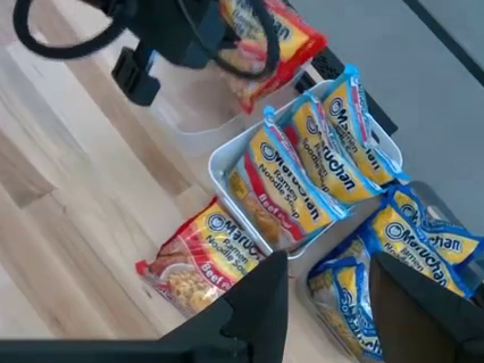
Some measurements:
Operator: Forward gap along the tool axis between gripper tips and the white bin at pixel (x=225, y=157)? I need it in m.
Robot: 0.291
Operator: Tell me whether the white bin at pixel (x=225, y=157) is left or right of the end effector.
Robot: left
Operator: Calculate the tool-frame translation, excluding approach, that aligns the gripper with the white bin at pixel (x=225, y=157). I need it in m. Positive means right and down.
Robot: -0.088, 0.036
